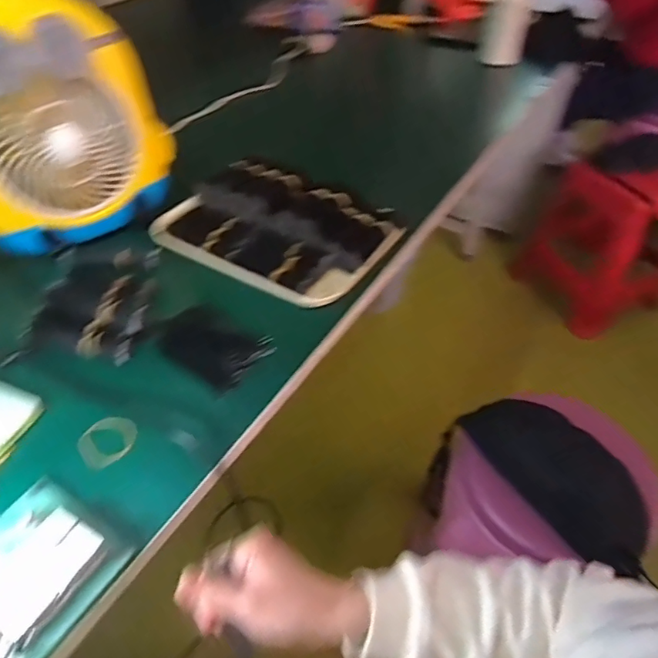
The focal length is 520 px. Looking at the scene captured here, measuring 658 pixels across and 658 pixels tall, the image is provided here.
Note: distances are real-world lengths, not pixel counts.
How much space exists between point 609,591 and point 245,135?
1567 millimetres

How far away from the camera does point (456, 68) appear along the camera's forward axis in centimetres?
127.2

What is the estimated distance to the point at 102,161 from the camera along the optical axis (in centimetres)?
67.5

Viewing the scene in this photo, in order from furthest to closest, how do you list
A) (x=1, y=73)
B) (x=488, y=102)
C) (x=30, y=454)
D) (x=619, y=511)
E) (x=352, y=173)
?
(x=352, y=173), (x=488, y=102), (x=619, y=511), (x=1, y=73), (x=30, y=454)

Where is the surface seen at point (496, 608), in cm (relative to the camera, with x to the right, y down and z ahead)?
(12.2, 20.3, 37.5)

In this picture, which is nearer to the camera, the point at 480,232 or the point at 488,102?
the point at 488,102

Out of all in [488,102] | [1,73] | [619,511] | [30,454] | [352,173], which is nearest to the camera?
[30,454]

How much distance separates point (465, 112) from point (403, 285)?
51.4cm

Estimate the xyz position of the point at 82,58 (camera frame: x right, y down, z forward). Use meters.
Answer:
(-0.289, -0.318, 0.606)

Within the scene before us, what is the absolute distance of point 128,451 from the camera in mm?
495

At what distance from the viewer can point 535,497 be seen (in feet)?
2.38

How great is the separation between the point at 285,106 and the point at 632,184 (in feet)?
3.33

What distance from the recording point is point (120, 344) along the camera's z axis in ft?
1.88

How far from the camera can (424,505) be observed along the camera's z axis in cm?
102.3

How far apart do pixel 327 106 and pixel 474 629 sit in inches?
57.58

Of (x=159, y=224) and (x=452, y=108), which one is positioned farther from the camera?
(x=452, y=108)

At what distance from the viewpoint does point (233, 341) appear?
591 millimetres

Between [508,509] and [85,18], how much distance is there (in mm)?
819

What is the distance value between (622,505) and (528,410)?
0.560ft

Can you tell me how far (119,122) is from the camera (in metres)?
0.67

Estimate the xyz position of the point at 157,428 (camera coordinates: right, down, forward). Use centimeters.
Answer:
(-16.9, 9.8, 50.8)

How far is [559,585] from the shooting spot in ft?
1.28

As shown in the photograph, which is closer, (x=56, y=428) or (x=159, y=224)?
(x=56, y=428)
